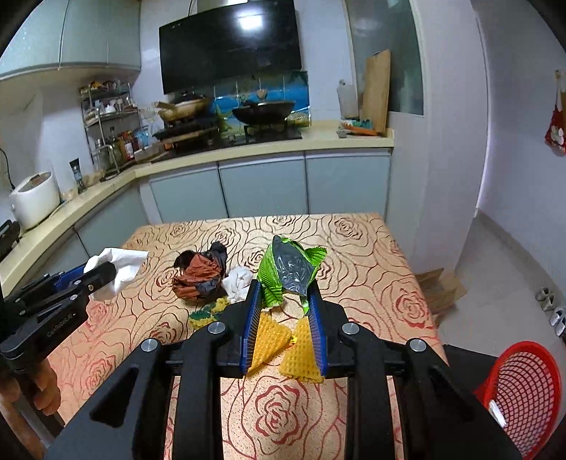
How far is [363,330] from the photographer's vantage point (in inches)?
2.97

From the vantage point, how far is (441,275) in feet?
2.718

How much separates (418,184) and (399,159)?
163 millimetres

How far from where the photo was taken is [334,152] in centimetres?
85.9

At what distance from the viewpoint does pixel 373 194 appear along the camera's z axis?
948 mm

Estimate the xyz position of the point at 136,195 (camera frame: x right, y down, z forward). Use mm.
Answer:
(-709, -169, 906)

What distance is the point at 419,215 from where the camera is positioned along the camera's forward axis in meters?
0.706

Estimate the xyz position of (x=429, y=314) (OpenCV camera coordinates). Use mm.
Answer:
(198, 114, 239)

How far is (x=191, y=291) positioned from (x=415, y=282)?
1.094 feet

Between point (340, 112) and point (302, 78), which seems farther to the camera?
point (340, 112)

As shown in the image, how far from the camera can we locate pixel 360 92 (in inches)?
42.76

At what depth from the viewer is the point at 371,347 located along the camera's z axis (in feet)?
0.217

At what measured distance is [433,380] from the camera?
49mm

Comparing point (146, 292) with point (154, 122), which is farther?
point (154, 122)

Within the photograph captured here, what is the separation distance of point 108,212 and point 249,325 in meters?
0.931

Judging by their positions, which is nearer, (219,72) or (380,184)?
(380,184)

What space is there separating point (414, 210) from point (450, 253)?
313mm
